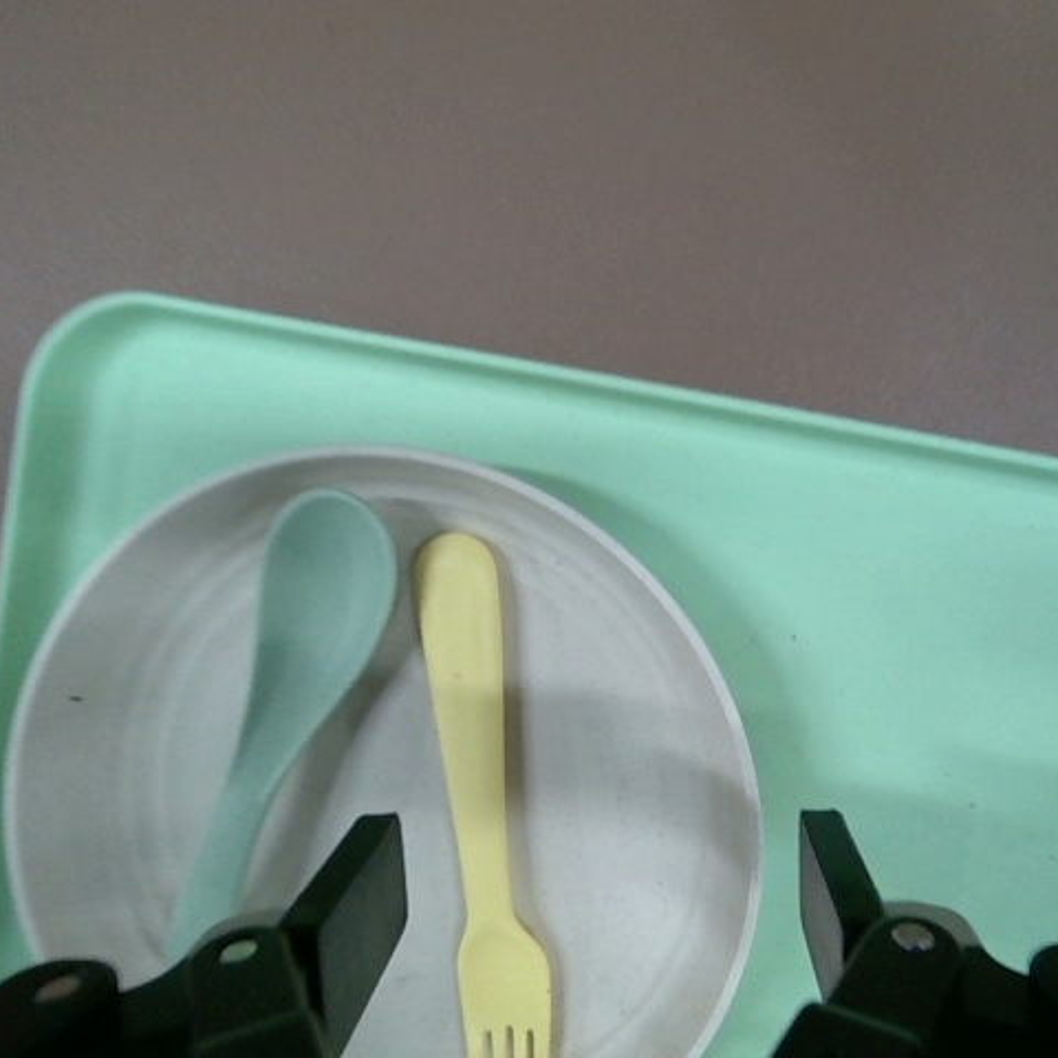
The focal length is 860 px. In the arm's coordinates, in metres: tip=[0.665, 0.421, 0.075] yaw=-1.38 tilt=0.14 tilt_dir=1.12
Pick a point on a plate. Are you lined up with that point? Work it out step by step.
Plate: pixel (633, 752)
Where the gripper would land: (645, 743)
Offset right in the image ≈ -0.003 m
Offset up in the image ≈ -0.003 m
Image right, in the arm's axes = (cos(yaw), sin(yaw)) = (cos(-1.38), sin(-1.38)) = (0.190, -0.982)
Image up, in the arm's axes = (-sin(yaw), cos(yaw)) = (0.982, 0.190)
Move = offset right * image right + offset up * image up = -0.003 * (0.190, -0.982) + (-0.003) * (0.982, 0.190) = (-0.004, 0.002) m
New position = tip + move = (0.665, 0.421) + (-0.004, 0.002) = (0.661, 0.423) m
Distance to move = sqrt((-0.004)^2 + 0.002^2) = 0.004 m
Lined up (within 0.02 m)? 0.004 < 0.02, so yes
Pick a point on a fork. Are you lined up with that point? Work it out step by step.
Fork: pixel (483, 794)
Where the gripper would land: (645, 743)
Offset right in the image ≈ -0.042 m
Offset up in the image ≈ -0.011 m
Image right, in the arm's axes = (cos(yaw), sin(yaw)) = (cos(-1.38), sin(-1.38)) = (0.190, -0.982)
Image up, in the arm's axes = (-sin(yaw), cos(yaw)) = (0.982, 0.190)
Move = offset right * image right + offset up * image up = -0.042 * (0.190, -0.982) + (-0.011) * (0.982, 0.190) = (-0.019, 0.039) m
New position = tip + move = (0.665, 0.421) + (-0.019, 0.039) = (0.646, 0.460) m
Distance to move = sqrt((-0.019)^2 + 0.039^2) = 0.043 m
Lined up (within 0.02 m)? 0.043 >= 0.02, so no
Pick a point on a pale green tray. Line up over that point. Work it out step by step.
Pale green tray: pixel (1006, 662)
Where the gripper would land: (645, 743)
Offset right in the image ≈ 0.096 m
Offset up in the image ≈ 0.022 m
Image right, in the arm's axes = (cos(yaw), sin(yaw)) = (cos(-1.38), sin(-1.38)) = (0.190, -0.982)
Image up, in the arm's axes = (-sin(yaw), cos(yaw)) = (0.982, 0.190)
Move = offset right * image right + offset up * image up = 0.096 * (0.190, -0.982) + 0.022 * (0.982, 0.190) = (0.040, -0.090) m
New position = tip + move = (0.665, 0.421) + (0.040, -0.090) = (0.705, 0.331) m
Distance to move = sqrt(0.040^2 + (-0.090)^2) = 0.098 m
Lined up before moving (within 0.02 m)? 0.098 >= 0.02, so no
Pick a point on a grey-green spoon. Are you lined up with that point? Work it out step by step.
Grey-green spoon: pixel (289, 662)
Where the gripper would land: (645, 743)
Offset right in the image ≈ -0.090 m
Offset up in the image ≈ 0.025 m
Image right, in the arm's axes = (cos(yaw), sin(yaw)) = (cos(-1.38), sin(-1.38)) = (0.190, -0.982)
Image up, in the arm's axes = (-sin(yaw), cos(yaw)) = (0.982, 0.190)
Move = offset right * image right + offset up * image up = -0.090 * (0.190, -0.982) + 0.025 * (0.982, 0.190) = (0.007, 0.093) m
New position = tip + move = (0.665, 0.421) + (0.007, 0.093) = (0.672, 0.514) m
Distance to move = sqrt(0.007^2 + 0.093^2) = 0.093 m
Lined up (within 0.02 m)? 0.093 >= 0.02, so no
